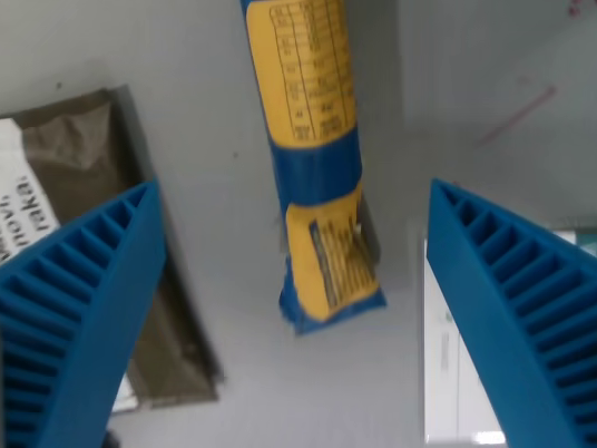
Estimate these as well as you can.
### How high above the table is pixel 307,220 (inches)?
1.3

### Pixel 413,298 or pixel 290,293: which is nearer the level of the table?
pixel 413,298

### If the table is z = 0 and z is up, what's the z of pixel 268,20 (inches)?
1.2

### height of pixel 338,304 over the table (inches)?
1.2

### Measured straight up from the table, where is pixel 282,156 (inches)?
1.1

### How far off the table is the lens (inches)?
9.8

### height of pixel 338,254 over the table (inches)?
1.3

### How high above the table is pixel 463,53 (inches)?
0.0

